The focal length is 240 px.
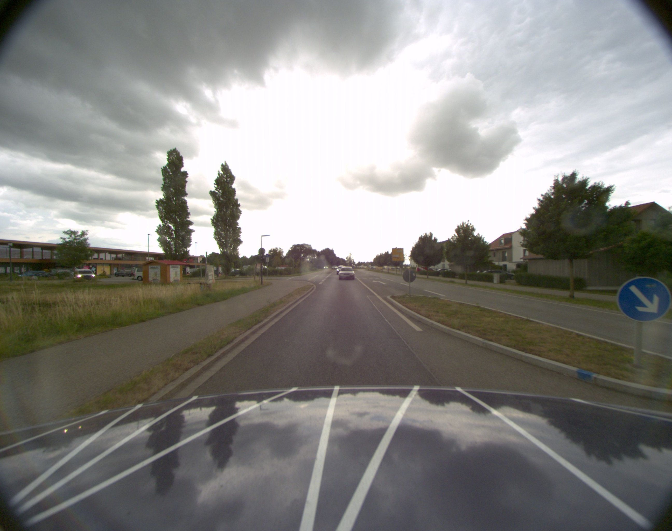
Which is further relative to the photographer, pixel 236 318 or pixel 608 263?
pixel 608 263

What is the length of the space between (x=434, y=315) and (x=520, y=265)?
1839 inches

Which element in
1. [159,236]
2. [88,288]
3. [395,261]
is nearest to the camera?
[88,288]

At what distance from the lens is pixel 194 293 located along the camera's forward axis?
11.1 metres

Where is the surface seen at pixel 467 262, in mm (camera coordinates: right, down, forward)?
(13452, -555, 24433)

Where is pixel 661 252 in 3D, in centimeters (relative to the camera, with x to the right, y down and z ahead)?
(2195, -108, 1598)

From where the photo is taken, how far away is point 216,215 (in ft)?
94.5

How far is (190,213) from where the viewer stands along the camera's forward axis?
33.0 meters

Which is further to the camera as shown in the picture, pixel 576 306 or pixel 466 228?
pixel 466 228

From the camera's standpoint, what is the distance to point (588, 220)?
490 inches

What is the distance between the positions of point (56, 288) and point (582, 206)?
136 feet

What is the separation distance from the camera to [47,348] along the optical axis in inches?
196

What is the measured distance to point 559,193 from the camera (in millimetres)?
13078

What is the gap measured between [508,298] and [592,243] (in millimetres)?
5039

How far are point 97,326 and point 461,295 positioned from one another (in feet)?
49.2

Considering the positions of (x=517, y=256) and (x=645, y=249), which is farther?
(x=517, y=256)

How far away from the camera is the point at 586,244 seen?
1220 centimetres

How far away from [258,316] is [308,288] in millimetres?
8975

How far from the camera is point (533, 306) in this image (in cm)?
980

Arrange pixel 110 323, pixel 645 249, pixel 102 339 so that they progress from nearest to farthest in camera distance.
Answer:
pixel 102 339 < pixel 110 323 < pixel 645 249

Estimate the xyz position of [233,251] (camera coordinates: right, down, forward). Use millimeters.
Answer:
(-13291, -2173, 30228)

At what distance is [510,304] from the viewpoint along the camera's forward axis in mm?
10357

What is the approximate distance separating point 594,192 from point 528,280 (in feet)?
44.0
